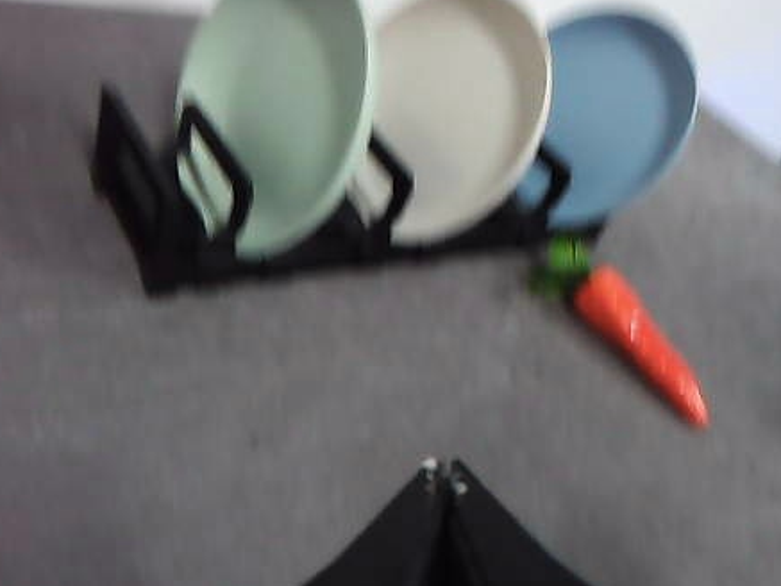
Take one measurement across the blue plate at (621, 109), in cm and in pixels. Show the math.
Actual size: about 17.2 cm
Edge pixels: (621, 9), (621, 206)
Apparent size = 206 - 9 = 197 px
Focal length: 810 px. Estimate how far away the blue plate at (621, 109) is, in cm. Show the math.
Distance from the camera = focal length * actual size / apparent size = 810 * 17.2 / 197 = 70.7 cm
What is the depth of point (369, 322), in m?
0.551
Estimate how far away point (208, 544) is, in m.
0.394
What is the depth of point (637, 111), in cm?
67.8
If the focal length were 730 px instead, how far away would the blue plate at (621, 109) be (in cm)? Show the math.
Distance from the camera = focal length * actual size / apparent size = 730 * 17.2 / 197 = 63.7 cm
